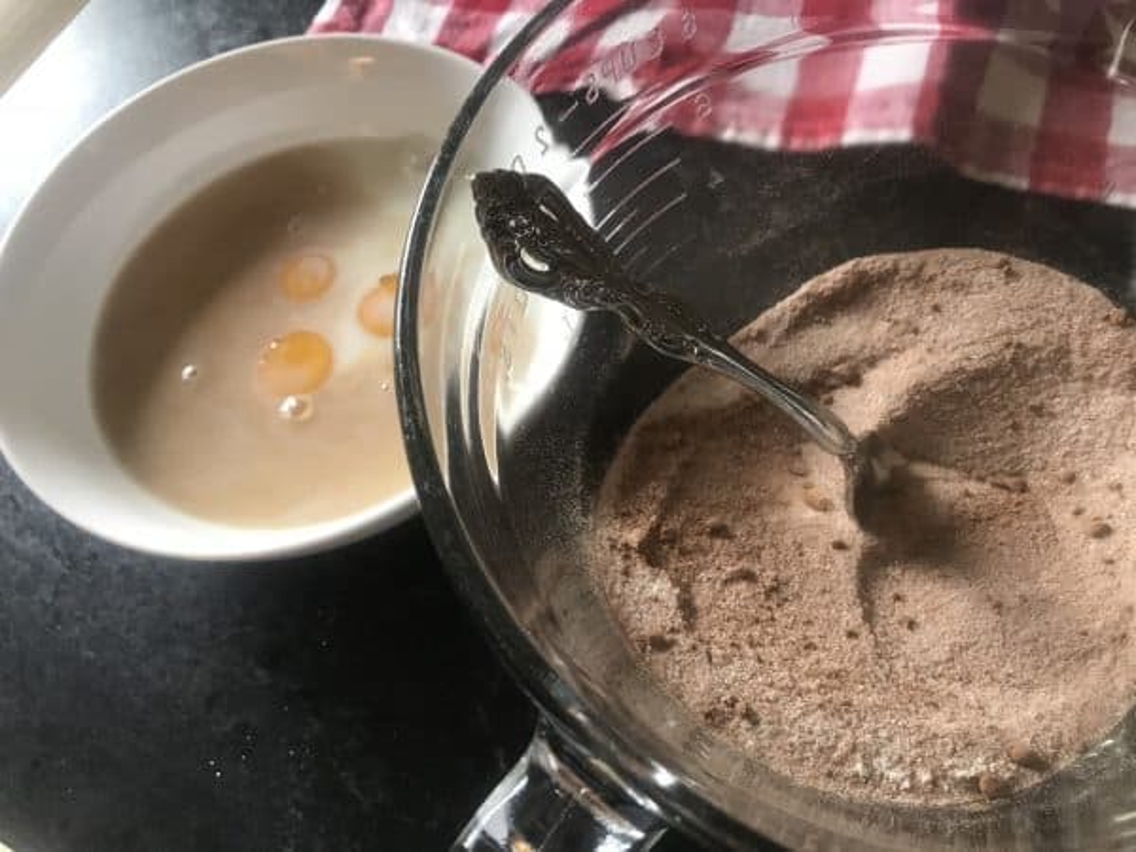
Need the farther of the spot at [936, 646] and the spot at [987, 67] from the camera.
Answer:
The spot at [987, 67] is deeper.
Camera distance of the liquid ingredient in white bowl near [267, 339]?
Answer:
The depth is 0.673 m.
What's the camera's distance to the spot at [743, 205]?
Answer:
It's roughly 0.665 m from the lens.
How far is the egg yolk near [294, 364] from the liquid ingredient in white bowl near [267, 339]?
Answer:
Roughly 0.015 m in a straight line.
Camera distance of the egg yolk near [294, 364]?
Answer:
0.666 m, roughly.
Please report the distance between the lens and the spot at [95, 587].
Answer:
Its depth is about 0.659 m.
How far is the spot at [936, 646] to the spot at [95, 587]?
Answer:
Straight line: 0.278 m.
